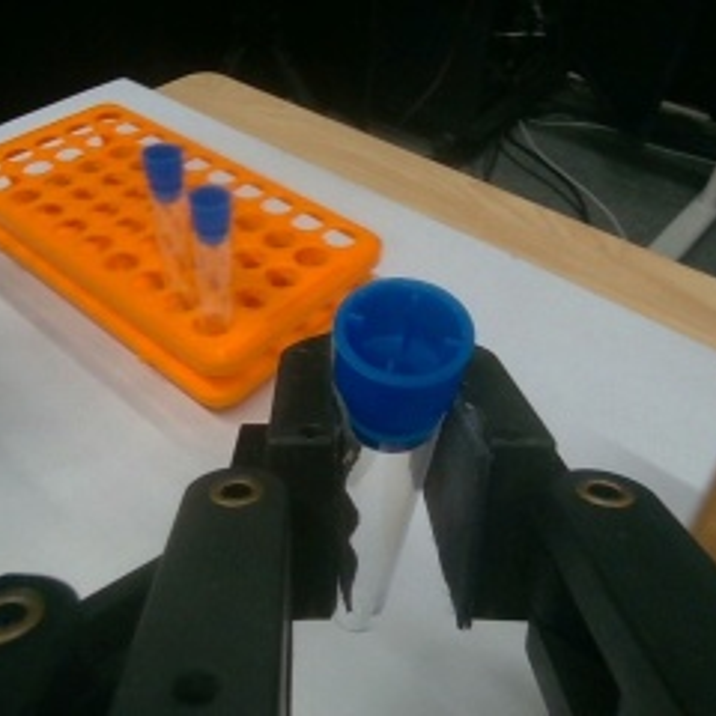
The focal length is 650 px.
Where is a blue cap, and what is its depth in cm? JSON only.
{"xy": [404, 323], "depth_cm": 9.1}
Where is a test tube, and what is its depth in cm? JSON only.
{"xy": [210, 198], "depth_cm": 24.2}
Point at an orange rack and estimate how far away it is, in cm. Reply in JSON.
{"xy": [52, 186], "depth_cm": 38.1}
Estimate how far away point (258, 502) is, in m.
0.068
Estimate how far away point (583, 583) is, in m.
0.061
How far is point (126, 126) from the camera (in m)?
0.430
